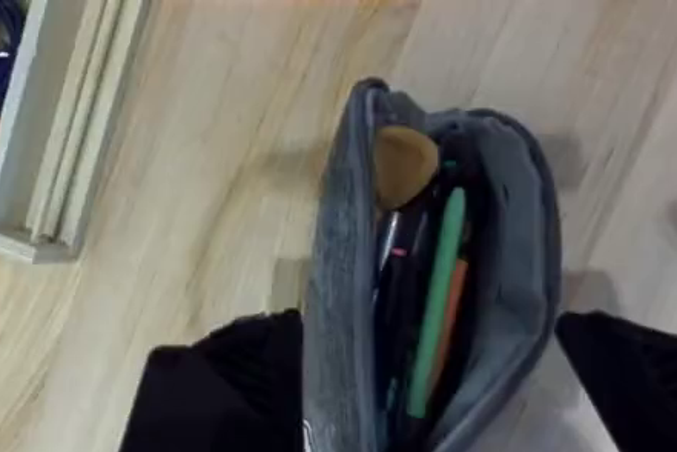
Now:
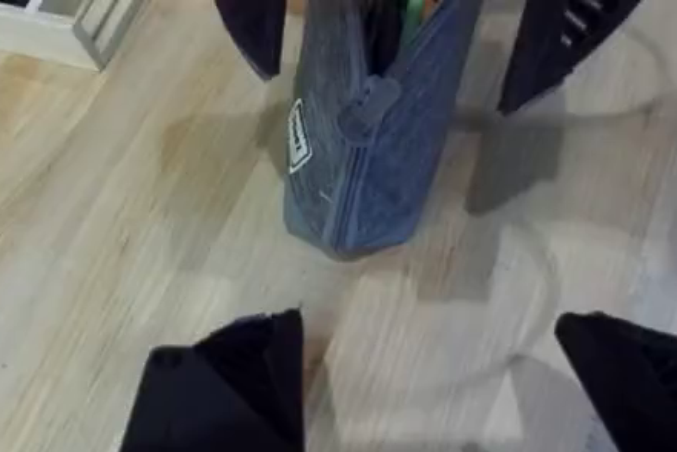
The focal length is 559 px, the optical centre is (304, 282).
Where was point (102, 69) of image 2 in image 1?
[75, 261]
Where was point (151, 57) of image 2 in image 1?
[129, 246]
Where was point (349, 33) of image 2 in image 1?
[364, 445]
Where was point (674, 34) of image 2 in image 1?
out of view
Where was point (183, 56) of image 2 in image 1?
[167, 247]
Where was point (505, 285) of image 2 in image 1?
out of view
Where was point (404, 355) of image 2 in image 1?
out of view
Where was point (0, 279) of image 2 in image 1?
out of view
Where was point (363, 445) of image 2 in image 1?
out of view
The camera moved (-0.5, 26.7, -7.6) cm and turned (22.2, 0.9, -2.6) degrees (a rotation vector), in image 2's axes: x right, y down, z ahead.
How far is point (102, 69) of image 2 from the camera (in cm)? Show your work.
In image 1: (75, 261)
Lens distortion: small
Corrected for the turn = (75, 261) rotated by (-22.2, -0.9, 2.6) degrees = (47, 475)
Disparity in y = 475 − 69 = 406 px
Pixels from centre = 475 − 282 = 193 px
Depth = (focal length × move down − pixels from centre × move ahead) / disparity = (559 × 26.7 − 193 × (-7.6)) / 406 = (14925.3 − (-1466.8)) / 406 = 16392.1 / 406 = 40.4 cm
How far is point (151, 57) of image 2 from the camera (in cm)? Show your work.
In image 1: (129, 246)
Lens distortion: small
Corrected for the turn = (129, 246) rotated by (-22.2, -0.9, 2.6) degrees = (107, 461)
Disparity in y = 461 − 57 = 404 px
Pixels from centre = 461 − 282 = 179 px
Depth = (focal length × move down − pixels from centre × move ahead) / disparity = (559 × 26.7 − 179 × (-7.6)) / 404 = (14925.3 − (-1360.4)) / 404 = 16285.7 / 404 = 40.3 cm
